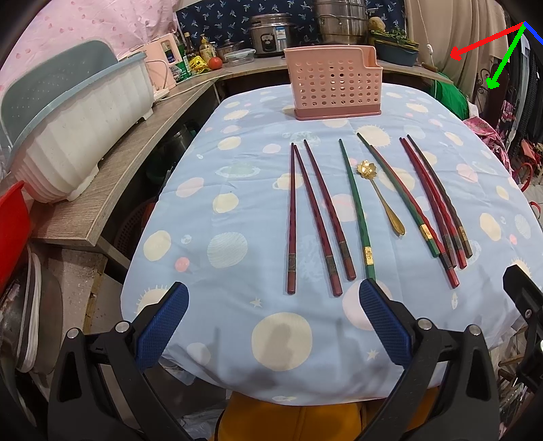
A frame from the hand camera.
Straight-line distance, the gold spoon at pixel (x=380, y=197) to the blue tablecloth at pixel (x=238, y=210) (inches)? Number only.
7.0
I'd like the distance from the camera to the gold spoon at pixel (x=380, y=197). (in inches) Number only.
9.0
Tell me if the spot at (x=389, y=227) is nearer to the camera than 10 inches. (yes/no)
Yes
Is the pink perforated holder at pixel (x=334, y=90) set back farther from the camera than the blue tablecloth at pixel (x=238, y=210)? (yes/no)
Yes
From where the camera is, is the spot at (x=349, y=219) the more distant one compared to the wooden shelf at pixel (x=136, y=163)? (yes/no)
No
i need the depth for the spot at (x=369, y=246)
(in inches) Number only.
7.5
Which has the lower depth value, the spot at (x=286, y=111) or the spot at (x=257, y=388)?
spot at (x=257, y=388)
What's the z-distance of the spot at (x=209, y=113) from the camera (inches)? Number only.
30.7
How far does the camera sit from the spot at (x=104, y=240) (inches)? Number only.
10.1
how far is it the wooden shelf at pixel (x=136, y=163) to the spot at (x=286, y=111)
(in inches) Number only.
12.6
